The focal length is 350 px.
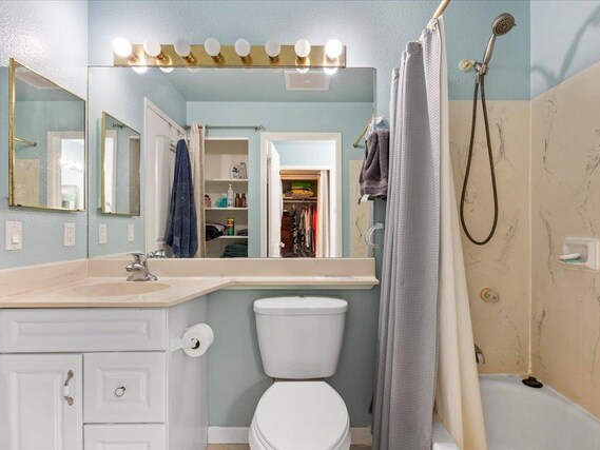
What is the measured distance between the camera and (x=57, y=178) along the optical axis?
154cm

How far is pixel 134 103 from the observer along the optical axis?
1.84 m

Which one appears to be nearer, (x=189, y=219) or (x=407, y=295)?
(x=407, y=295)

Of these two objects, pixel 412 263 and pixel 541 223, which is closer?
pixel 412 263

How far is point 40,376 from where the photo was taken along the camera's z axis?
124 centimetres

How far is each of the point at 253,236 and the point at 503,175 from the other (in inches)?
51.2

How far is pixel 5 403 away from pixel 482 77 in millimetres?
2350

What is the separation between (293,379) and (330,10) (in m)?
1.85

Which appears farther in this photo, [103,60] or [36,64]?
[103,60]

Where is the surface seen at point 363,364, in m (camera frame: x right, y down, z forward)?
(0.33, 0.72, 1.80)

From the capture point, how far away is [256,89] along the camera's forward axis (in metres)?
1.79

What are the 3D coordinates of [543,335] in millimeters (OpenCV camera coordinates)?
(1159, 526, 1639)

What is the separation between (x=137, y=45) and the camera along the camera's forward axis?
70.3 inches

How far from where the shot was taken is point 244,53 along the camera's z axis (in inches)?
67.0

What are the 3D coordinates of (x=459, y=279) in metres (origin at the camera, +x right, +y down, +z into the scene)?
(0.60, 0.21, 1.30)

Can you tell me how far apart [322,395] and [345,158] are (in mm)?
1107

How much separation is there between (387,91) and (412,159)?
603 mm

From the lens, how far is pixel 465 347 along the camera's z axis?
51.4 inches

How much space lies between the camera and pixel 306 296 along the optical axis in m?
1.75

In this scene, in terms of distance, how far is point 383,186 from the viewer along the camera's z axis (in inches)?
63.7

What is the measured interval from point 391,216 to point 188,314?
0.98 metres
